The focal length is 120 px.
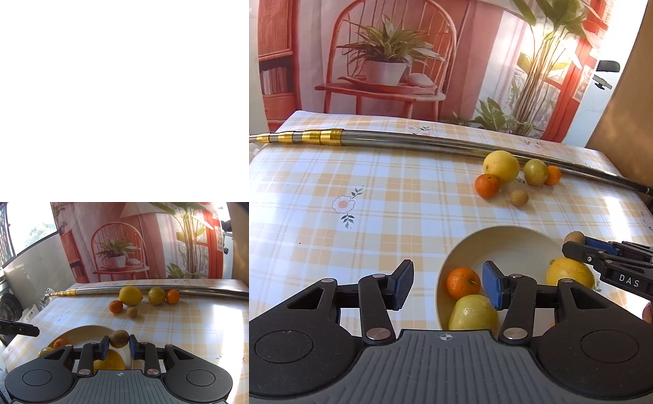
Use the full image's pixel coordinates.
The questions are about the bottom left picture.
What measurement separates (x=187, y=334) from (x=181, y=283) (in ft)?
0.83

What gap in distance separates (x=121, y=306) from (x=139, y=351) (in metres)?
0.21

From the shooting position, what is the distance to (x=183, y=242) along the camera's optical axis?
20.12 inches

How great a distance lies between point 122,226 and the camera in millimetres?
602

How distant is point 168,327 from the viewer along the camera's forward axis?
23.1cm

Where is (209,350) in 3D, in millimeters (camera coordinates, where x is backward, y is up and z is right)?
(-155, -70, 160)

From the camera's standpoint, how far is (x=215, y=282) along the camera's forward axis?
32.7cm

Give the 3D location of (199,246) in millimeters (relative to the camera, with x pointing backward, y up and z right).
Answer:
(-471, 366, 451)

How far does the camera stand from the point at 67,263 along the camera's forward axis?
3.985 ft

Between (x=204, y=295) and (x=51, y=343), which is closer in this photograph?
(x=51, y=343)

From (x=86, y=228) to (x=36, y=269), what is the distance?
2.830 feet

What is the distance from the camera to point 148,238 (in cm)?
59.9

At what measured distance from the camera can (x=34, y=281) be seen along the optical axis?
44.98 inches

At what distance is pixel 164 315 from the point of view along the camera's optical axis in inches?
10.32

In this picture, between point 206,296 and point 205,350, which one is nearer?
point 205,350

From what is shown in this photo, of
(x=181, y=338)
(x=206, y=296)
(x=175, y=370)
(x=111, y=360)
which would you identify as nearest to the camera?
(x=175, y=370)

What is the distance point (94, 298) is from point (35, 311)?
109.5 cm
